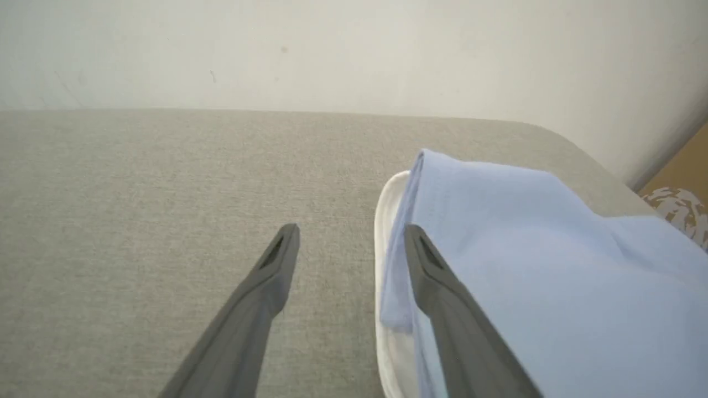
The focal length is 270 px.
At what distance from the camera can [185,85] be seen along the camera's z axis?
0.49m

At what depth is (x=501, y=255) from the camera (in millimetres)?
162

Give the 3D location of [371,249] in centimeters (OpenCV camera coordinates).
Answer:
(1.4, 3.7, 19.4)

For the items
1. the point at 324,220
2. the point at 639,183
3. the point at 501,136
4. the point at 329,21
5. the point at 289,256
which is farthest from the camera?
the point at 639,183

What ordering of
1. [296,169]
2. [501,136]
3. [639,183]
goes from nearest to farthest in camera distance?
[296,169], [501,136], [639,183]

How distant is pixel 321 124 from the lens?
0.35 meters

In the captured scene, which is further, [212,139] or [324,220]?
[212,139]

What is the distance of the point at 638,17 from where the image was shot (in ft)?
1.54

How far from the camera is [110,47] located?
43.1 centimetres

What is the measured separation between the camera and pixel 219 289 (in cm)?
16.3

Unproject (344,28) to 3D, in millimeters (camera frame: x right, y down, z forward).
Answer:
(-12, -281, 448)

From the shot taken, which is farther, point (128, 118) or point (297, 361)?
point (128, 118)

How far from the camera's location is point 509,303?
0.15 meters

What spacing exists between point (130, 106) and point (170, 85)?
0.320 feet

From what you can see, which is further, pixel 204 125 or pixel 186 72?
pixel 186 72

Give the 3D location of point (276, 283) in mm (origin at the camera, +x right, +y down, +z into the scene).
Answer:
(-23, 26, 83)

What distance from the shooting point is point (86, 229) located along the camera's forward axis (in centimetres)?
18.6

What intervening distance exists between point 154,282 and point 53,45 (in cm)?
54.2

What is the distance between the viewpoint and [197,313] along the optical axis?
0.497ft

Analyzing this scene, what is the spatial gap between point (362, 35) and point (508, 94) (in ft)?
1.08

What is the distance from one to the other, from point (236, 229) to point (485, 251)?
6.62 inches

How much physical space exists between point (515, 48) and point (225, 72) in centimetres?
53.3

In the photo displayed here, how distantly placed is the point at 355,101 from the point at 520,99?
354mm
